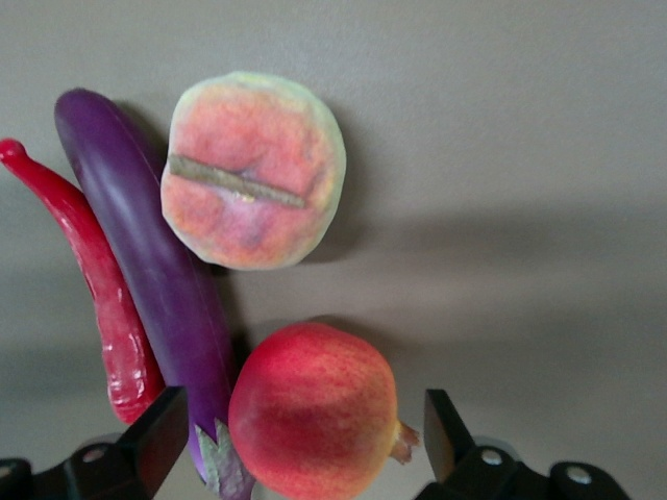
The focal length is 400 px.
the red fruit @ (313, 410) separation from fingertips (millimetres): 9
